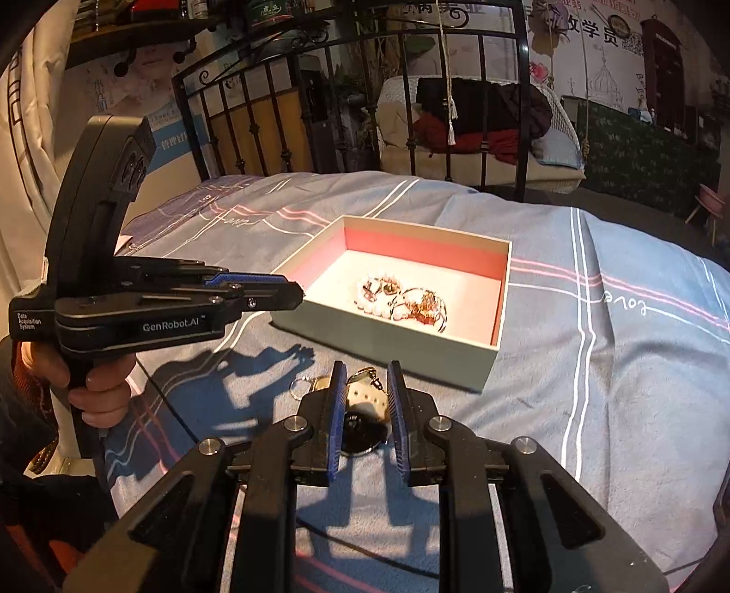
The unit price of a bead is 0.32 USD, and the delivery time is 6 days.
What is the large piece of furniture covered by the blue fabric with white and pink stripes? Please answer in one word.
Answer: Bed
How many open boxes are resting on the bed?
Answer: One box
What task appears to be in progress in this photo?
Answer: Hand-held grippers appear to be used to pick up small accessories and place them in a box.
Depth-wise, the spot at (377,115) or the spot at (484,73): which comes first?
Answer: The spot at (484,73).
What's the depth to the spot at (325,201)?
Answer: 44.0 centimetres.
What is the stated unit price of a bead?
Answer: The stated unit price of a bead is 0.32 USD.
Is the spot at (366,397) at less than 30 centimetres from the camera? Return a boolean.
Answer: True
